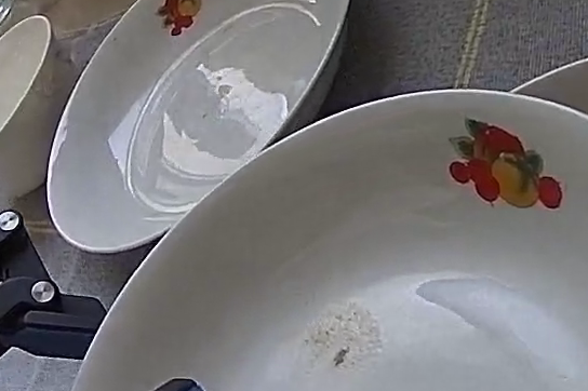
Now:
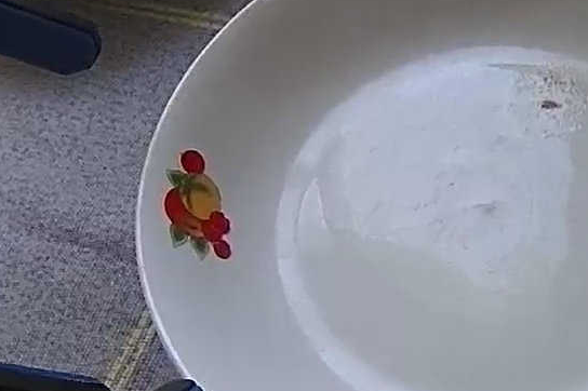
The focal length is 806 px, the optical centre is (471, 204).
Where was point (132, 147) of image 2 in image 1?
hidden
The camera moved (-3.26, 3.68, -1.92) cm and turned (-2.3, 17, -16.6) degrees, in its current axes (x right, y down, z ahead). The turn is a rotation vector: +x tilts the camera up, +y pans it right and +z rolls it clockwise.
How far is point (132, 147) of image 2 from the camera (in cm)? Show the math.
In image 1: hidden, so can't triangulate
Depth by eye ~ 25.8 cm
